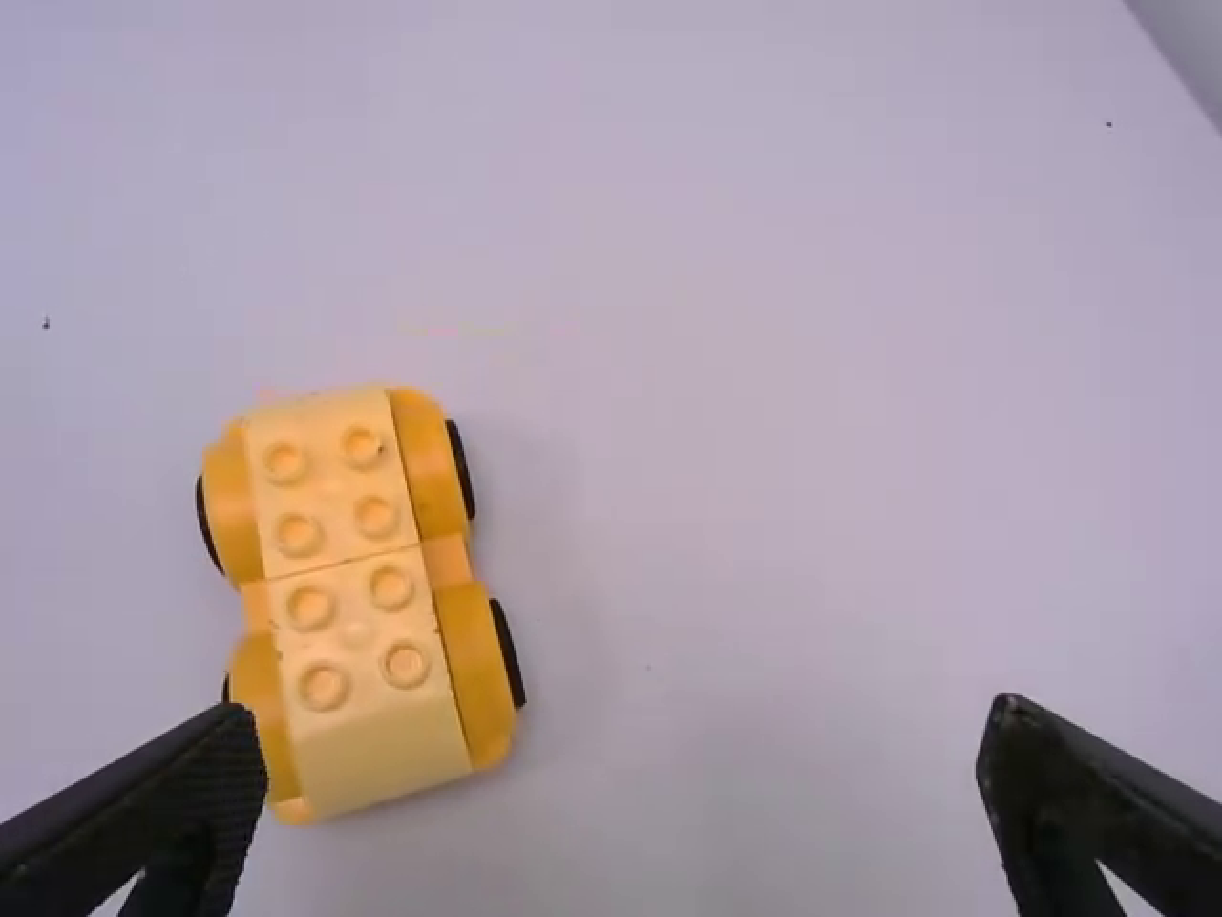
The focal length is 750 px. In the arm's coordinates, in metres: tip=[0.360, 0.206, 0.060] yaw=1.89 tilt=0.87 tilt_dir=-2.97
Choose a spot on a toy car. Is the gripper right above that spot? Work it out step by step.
Toy car: pixel (436, 461)
Where the gripper would land: (555, 765)
Offset right in the image ≈ -0.032 m
Offset up in the image ≈ 0.064 m
Image right, in the arm's axes = (cos(yaw), sin(yaw)) = (cos(1.89), sin(1.89)) = (-0.314, 0.949)
Image up, in the arm's axes = (-sin(yaw), cos(yaw)) = (-0.949, -0.314)
Move = offset right × image right + offset up × image up = -0.032 × (-0.314, 0.949) + 0.064 × (-0.949, -0.314) = (-0.051, -0.050) m
New position = tip + move = (0.360, 0.206) + (-0.051, -0.050) = (0.309, 0.156) m
Distance to move = √((-0.051)² + (-0.050)²) = 0.071 m
Lined up (within 0.02 m)? 0.071 ≥ 0.02, so no
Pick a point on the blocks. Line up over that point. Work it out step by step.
Blocks: pixel (348, 526)
Where the gripper would land: (555, 765)
Offset right in the image ≈ -0.048 m
Offset up in the image ≈ 0.045 m
Image right, in the arm's axes = (cos(yaw), sin(yaw)) = (cos(1.89), sin(1.89)) = (-0.314, 0.949)
Image up, in the arm's axes = (-sin(yaw), cos(yaw)) = (-0.949, -0.314)
Move = offset right × image right + offset up × image up = -0.048 × (-0.314, 0.949) + 0.045 × (-0.949, -0.314) = (-0.028, -0.060) m
New position = tip + move = (0.360, 0.206) + (-0.028, -0.060) = (0.332, 0.146) m
Distance to move = √((-0.028)² + (-0.060)²) = 0.066 m
Lined up before the move (within 0.02 m)? 0.066 ≥ 0.02, so no
